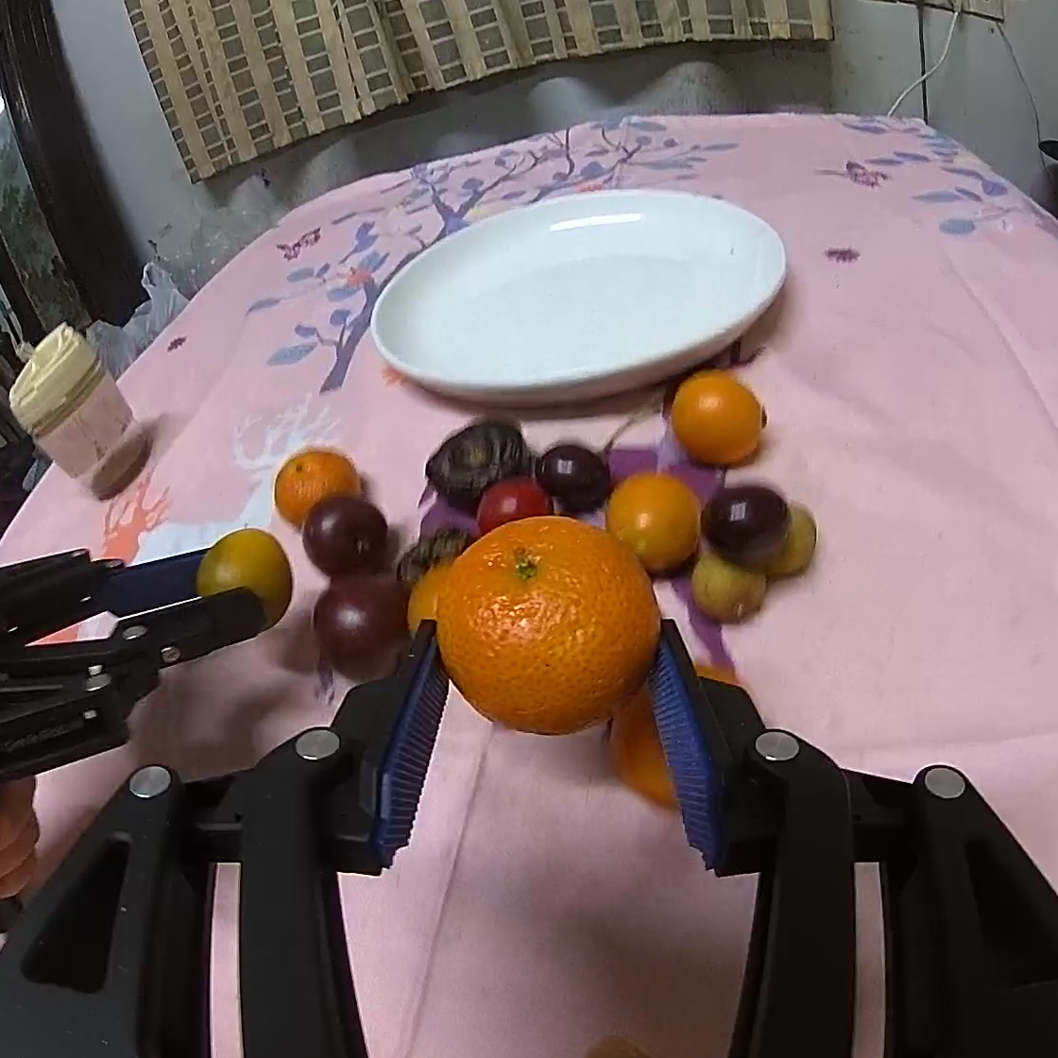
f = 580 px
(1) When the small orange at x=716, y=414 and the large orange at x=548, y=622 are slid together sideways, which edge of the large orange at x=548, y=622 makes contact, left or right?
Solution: right
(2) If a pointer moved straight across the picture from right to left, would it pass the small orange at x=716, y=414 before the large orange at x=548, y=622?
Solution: yes
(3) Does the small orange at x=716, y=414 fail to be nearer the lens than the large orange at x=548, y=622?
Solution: yes
